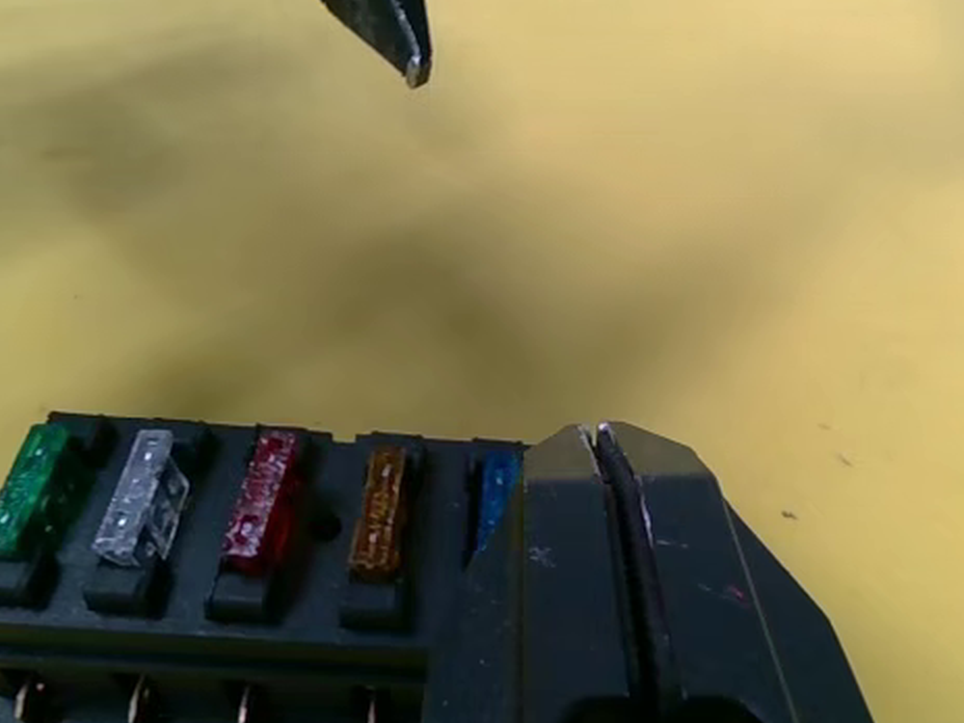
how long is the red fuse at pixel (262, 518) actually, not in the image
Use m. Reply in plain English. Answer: around 0.022 meters
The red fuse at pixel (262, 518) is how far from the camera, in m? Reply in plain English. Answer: Around 0.113 meters.
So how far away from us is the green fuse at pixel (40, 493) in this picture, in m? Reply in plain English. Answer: Around 0.112 meters.
